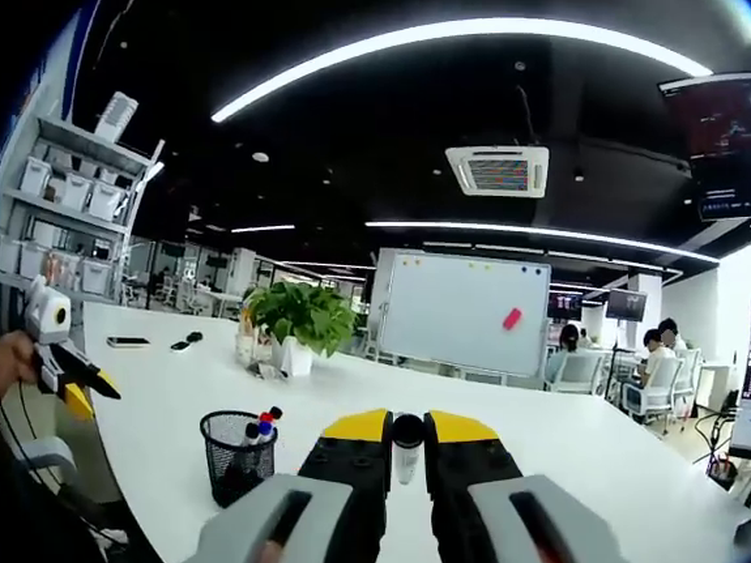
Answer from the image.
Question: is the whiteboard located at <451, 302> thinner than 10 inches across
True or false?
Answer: false

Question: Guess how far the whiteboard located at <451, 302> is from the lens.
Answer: Close to 147.2 centimeters.

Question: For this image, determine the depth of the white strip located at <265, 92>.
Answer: 170.4 centimeters, roughly.

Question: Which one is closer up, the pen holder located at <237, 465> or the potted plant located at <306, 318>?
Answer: The pen holder is nearer the lens.

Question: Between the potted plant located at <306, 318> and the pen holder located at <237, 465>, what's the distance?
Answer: Around 59.2 centimeters, point to point.

